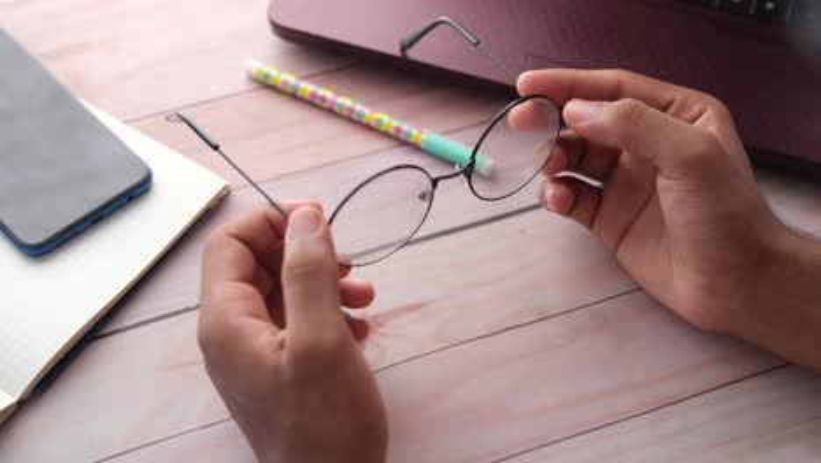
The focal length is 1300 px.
Estimate the distance between the camera and the point at <106, 111>. I need it in centimeters. -> Around 60.3cm.
Estimate the distance between the camera and the eyeglasses. I need it in centimeters. -> Around 56.3cm.
From this vantage point, how far off is the round eyeglass lens at <381, 214>? I need it in centimeters. -> Around 56.7cm.
Taking depth into account, what's the distance between the eyeglasses at <414, 185> and the round eyeglass lens at <381, 214>? I need it in centimeters. -> Around 2.0cm.
